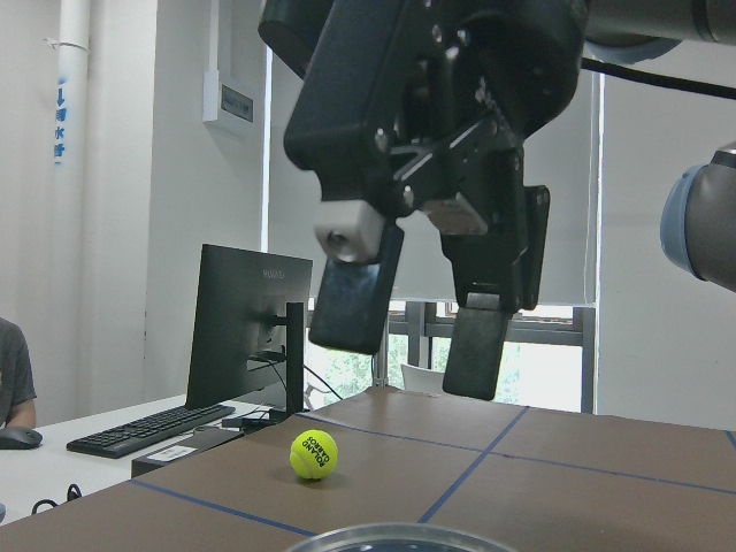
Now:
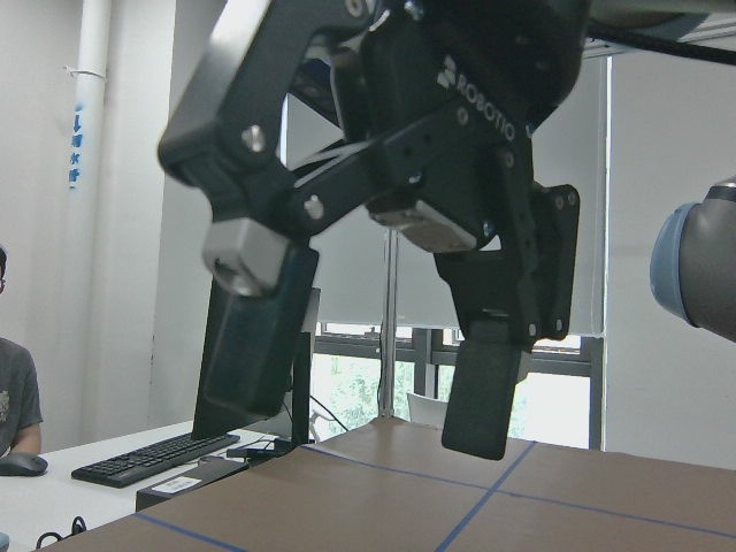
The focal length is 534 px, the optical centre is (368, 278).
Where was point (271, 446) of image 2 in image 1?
[267, 416]
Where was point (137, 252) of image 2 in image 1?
[126, 227]
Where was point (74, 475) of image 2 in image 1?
[69, 447]
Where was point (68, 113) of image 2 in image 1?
[51, 86]
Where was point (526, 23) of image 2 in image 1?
moved
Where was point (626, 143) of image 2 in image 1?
[619, 111]
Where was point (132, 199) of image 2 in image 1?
[120, 174]
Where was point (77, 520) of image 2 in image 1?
[72, 487]
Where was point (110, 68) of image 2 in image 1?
[93, 40]
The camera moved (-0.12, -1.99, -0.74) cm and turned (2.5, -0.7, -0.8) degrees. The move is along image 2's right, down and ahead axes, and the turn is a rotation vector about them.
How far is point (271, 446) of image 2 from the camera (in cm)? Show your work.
Match in image 1: (267, 416)
Lens distortion: small
With the camera's turn undone = (267, 416) rotated by (-2.5, 0.7, 0.8) degrees = (270, 439)
Parallax in y = 439 - 446 = -7 px, too small to triangulate
Depth ≈ 142.0 cm
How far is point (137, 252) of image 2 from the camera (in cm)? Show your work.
Match in image 1: (126, 227)
Lens distortion: small
With the camera's turn undone = (126, 227) rotated by (-2.5, 0.7, 0.8) degrees = (135, 247)
Parallax in y = 247 - 252 = -5 px, too small to triangulate
Depth ≈ 237.7 cm
